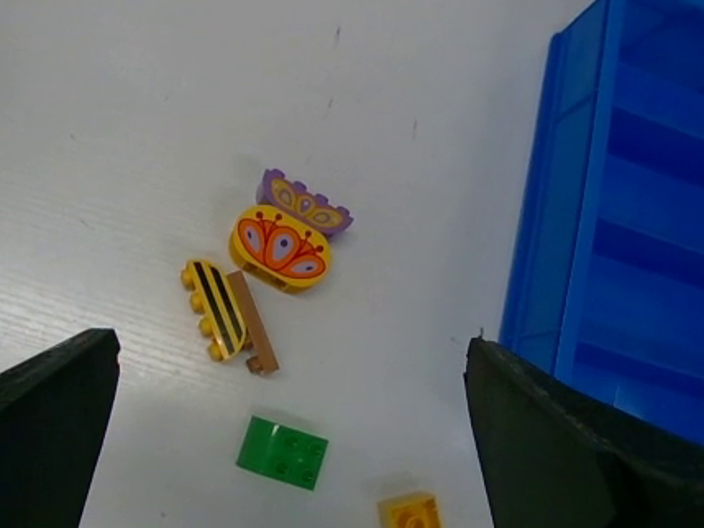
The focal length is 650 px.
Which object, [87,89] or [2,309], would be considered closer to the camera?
[2,309]

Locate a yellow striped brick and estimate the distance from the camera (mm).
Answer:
(212, 309), 372 mm

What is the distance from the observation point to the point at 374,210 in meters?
0.447

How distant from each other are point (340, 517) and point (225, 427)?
0.301 feet

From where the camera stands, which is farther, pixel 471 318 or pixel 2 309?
pixel 471 318

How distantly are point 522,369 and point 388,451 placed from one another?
31.3 cm

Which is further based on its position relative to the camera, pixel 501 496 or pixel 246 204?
pixel 246 204

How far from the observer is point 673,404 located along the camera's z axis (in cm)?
47.6

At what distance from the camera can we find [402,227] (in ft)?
1.478

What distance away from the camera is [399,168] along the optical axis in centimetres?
45.9

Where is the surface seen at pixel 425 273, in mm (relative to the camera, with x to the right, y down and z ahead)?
(50, 6, 448)

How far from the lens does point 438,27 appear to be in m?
0.492

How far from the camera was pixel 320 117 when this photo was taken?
449 mm

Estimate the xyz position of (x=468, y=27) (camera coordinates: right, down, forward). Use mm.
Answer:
(88, -181, 500)

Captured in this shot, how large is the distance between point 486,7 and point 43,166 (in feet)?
1.137

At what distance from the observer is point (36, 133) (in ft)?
1.291

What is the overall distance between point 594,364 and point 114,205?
34.3cm

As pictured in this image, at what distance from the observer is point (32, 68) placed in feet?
1.314

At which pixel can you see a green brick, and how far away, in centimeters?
(283, 453), 38.0 centimeters
